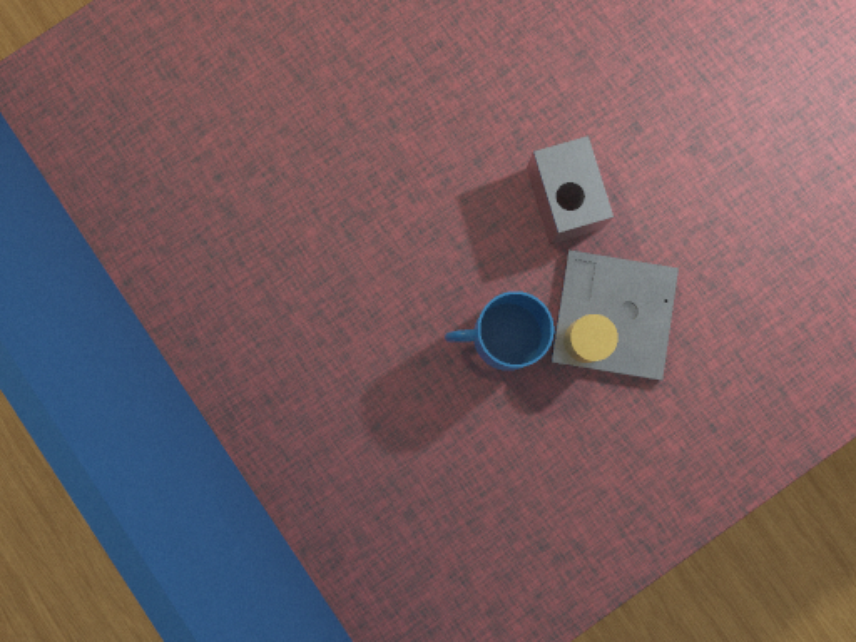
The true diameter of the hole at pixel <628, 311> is 2.3 cm.
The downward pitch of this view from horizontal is 85 degrees.
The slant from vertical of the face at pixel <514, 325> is 90 degrees.
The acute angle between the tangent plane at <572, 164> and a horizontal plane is 0 degrees.
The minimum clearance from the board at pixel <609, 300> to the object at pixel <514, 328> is 1.3 cm.
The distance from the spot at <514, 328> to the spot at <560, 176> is 19.4 cm.
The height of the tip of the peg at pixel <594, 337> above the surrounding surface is 5.4 cm.
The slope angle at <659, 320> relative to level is 0 degrees.
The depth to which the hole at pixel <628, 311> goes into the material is 0.7 cm.
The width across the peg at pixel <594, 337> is 5.5 cm.
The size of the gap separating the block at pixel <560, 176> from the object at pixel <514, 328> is 8.3 cm.
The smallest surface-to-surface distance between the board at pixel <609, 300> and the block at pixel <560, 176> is 1.5 cm.
